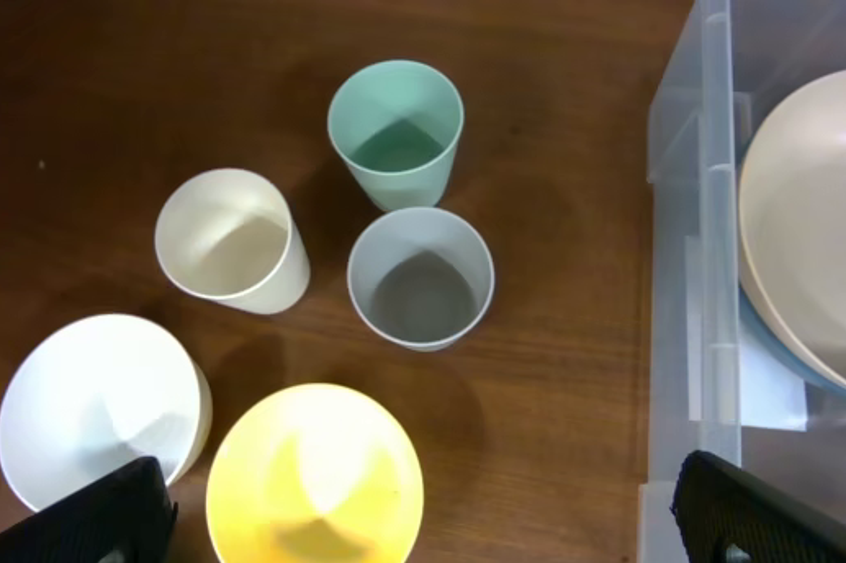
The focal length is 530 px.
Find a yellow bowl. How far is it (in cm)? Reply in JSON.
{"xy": [316, 480], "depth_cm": 33.3}
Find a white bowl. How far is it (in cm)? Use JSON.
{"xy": [108, 401], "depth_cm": 35.5}
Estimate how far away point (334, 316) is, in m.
0.366
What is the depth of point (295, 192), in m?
0.391
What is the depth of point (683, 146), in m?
0.303
